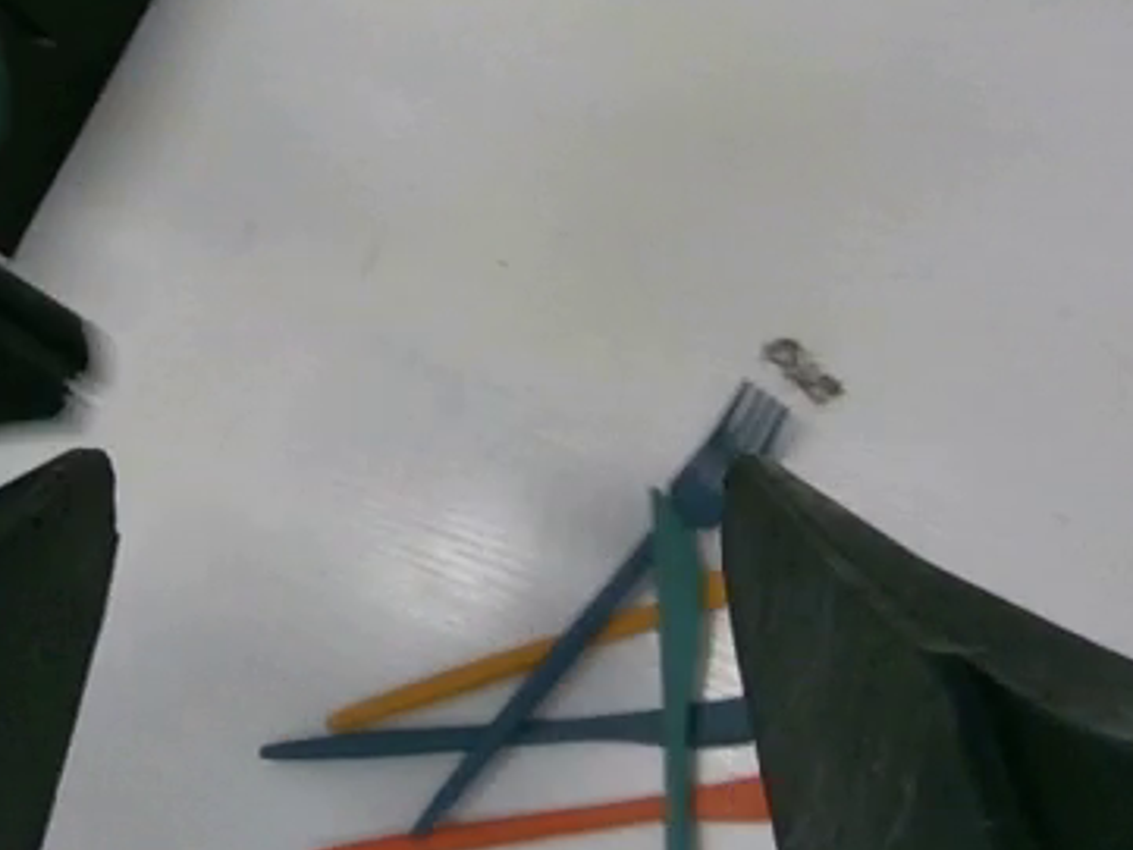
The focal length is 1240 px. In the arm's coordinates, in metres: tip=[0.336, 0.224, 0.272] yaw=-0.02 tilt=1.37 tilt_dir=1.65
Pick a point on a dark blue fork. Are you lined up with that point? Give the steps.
Dark blue fork: at (751, 425)
Where the gripper would land if lowered vertically: (815, 757)
Error right in the image: about -0.007 m
Error up in the image: about 0.102 m
Image right, in the arm's axes = (cos(yaw), sin(yaw)) = (cos(-0.02), sin(-0.02)) = (1.000, -0.020)
Image up, in the arm's axes = (-sin(yaw), cos(yaw)) = (0.020, 1.000)
Move = error right * image right + error up * image up = -0.007 * (1.000, -0.020) + 0.102 * (0.020, 1.000) = (-0.005, 0.102) m
Goal = tip + move = (0.336, 0.224) + (-0.005, 0.102) = (0.331, 0.326) m
Length of the move = sqrt((-0.005)^2 + 0.102^2) = 0.102 m
Lined up (within 0.02 m)? 0.102 >= 0.02, so no
